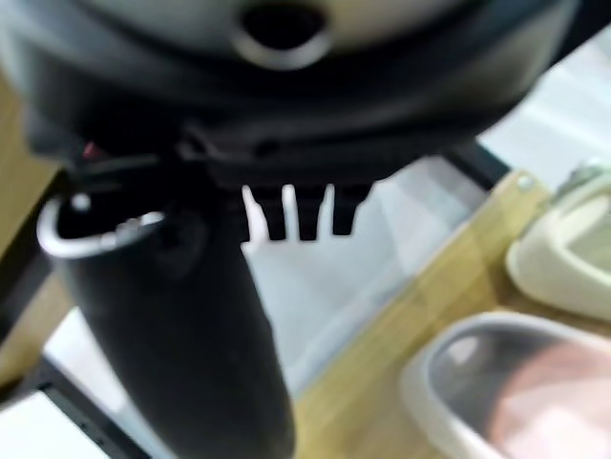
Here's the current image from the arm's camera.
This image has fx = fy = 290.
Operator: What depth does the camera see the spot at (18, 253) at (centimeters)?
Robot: 17.1 centimeters
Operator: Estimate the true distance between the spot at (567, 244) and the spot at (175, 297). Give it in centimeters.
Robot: 25.8 centimeters
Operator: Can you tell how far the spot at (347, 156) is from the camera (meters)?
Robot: 0.061 meters
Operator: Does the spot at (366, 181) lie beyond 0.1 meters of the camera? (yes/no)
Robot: no
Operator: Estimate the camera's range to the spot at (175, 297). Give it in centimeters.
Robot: 6.3 centimeters
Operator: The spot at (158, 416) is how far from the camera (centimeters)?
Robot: 7.6 centimeters
